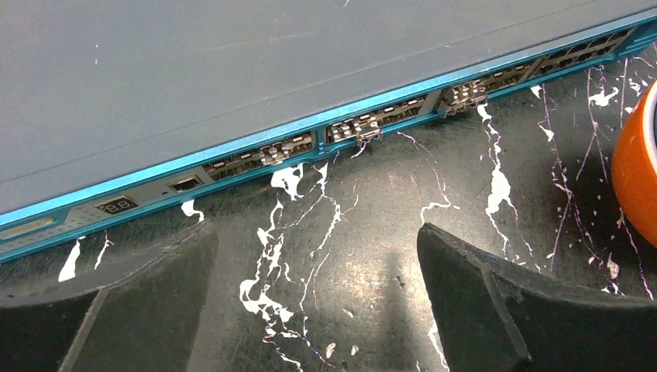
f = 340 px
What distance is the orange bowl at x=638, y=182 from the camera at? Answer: 146mm.
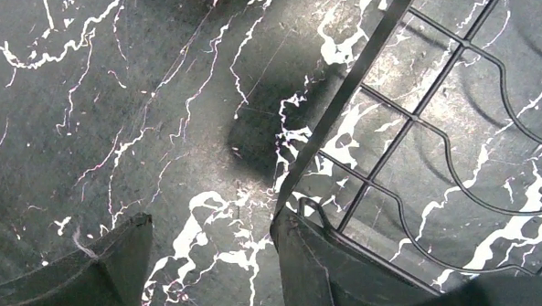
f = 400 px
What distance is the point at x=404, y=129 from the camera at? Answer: 209mm.
